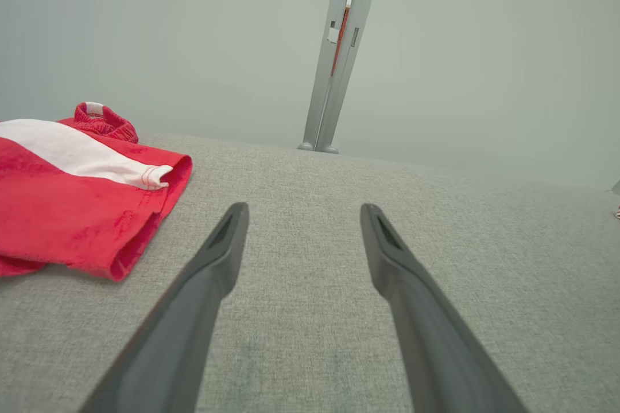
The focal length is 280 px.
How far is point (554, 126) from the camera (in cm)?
70.3
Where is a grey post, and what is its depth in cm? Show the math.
Position in the image: (338, 77)
Edge pixels: (316, 70), (350, 77)
Size in the image = sqrt((350 - 316)**2 + (77 - 70)**2) = 35 px
Real size ~ 7.5 cm
Distance from the camera = focal length * real size / size in the image = 280 * 7.5 / 35 = 60.0 cm
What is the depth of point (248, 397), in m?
0.134
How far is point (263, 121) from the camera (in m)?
0.645
